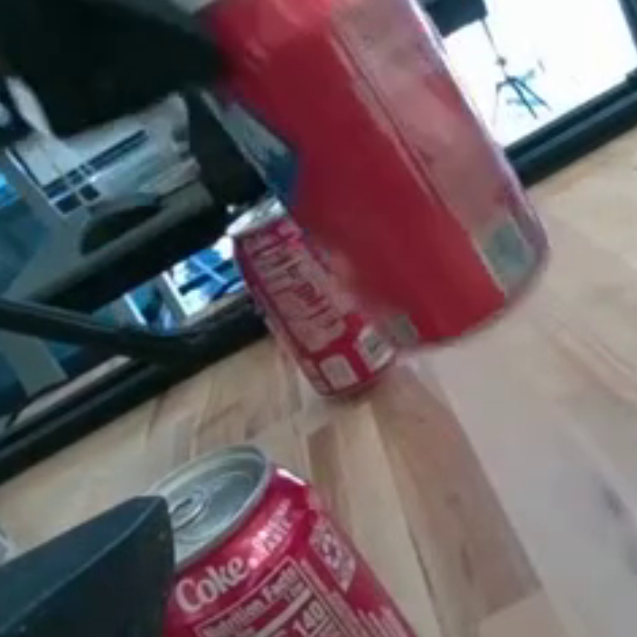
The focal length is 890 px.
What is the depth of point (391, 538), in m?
0.41
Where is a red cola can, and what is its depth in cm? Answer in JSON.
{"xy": [353, 123], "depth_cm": 23.6}
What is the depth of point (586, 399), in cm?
43.4
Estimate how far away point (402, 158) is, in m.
0.24
